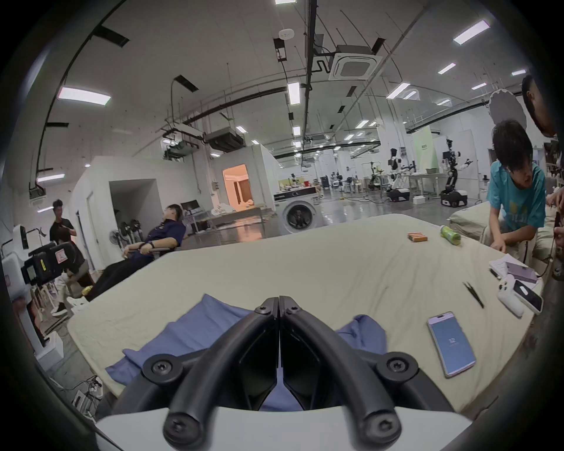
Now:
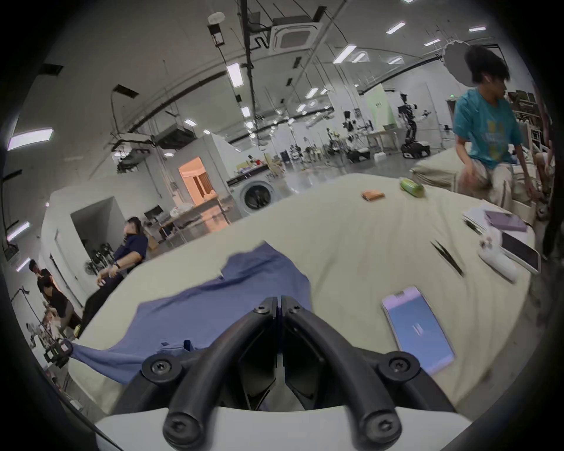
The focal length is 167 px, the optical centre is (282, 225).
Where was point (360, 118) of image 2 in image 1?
[404, 157]
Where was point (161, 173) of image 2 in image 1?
[205, 170]
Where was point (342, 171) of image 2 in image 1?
[378, 207]
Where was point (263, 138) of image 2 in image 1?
[307, 159]
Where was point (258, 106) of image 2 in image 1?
[309, 128]
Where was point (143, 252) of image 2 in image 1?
[179, 241]
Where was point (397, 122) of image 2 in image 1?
[439, 168]
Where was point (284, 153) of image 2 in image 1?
[324, 178]
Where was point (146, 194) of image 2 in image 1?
[187, 186]
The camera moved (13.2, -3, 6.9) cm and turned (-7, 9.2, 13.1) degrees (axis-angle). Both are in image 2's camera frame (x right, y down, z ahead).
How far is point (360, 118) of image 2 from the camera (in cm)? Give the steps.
Match in image 1: (404, 157)
Lens distortion: too large to triangulate
Estimated depth: about 550.5 cm
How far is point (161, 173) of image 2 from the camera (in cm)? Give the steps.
Match in image 1: (205, 170)
Lens distortion: too large to triangulate
Estimated depth: about 539.8 cm
